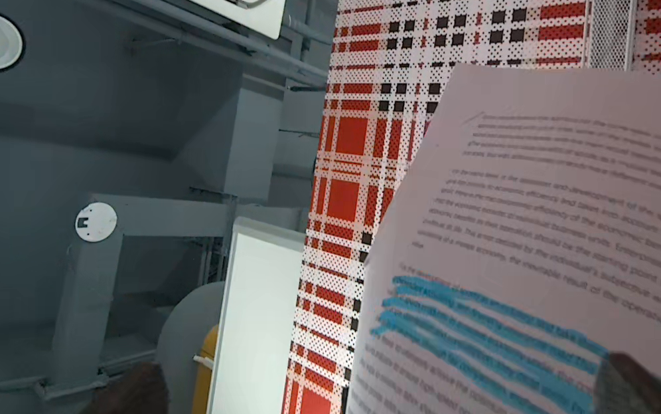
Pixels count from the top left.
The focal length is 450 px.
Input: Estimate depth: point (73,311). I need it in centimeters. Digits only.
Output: 217.1
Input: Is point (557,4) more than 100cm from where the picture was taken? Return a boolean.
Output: False
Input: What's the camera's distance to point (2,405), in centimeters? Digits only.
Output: 217.3
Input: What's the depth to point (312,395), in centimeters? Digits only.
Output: 91.3
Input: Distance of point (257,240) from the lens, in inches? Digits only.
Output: 44.1
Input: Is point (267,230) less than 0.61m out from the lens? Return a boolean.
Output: False
